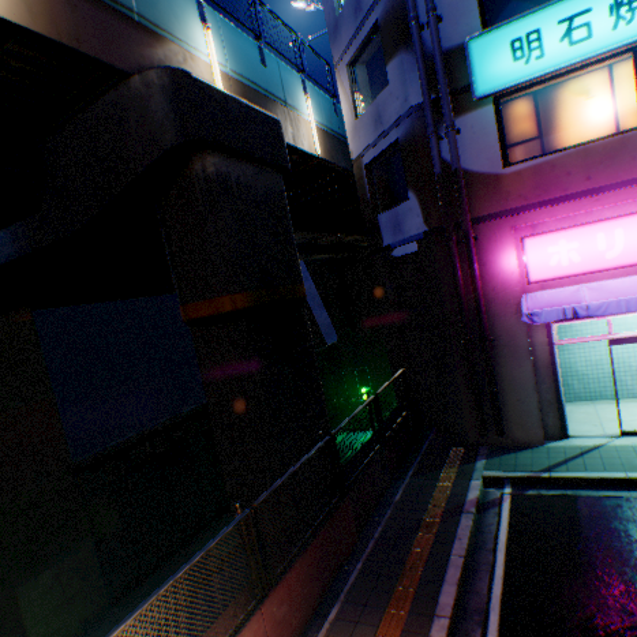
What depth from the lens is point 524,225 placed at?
10.5m

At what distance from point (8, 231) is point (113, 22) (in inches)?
213

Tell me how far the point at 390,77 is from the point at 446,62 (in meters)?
1.55

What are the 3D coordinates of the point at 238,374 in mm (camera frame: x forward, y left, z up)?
(8898, 1646, -1168)

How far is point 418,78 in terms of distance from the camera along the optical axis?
429 inches

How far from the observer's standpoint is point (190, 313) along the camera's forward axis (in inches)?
357

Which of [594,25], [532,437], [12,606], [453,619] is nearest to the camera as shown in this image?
[453,619]

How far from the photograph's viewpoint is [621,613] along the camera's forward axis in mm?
5638

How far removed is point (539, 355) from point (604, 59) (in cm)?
646

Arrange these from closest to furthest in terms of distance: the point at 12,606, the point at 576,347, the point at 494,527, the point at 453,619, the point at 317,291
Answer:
the point at 453,619 < the point at 494,527 < the point at 576,347 < the point at 12,606 < the point at 317,291

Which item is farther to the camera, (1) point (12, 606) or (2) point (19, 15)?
(1) point (12, 606)

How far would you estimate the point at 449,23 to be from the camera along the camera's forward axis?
10.5m

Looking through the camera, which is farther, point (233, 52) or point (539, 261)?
point (233, 52)

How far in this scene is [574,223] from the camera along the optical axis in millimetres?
10302

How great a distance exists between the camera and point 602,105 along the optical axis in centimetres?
990

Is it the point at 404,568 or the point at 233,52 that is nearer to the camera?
the point at 404,568

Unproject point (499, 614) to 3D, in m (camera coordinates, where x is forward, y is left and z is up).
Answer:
(6.01, -2.59, -4.24)

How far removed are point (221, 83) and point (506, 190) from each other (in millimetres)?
7080

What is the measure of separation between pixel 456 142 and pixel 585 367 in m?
7.82

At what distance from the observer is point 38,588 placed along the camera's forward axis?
15.1 metres

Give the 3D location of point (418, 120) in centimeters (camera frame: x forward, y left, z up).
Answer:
(1102, -245, 483)

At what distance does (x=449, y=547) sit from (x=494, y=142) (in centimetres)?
876

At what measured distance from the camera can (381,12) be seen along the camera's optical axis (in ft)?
37.6
